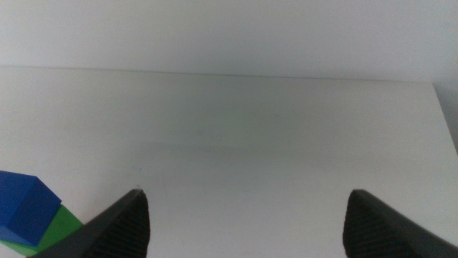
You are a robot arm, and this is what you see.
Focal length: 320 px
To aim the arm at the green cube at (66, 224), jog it 7.0 in to the left and 5.5 in down.
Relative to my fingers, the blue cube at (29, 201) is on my left.
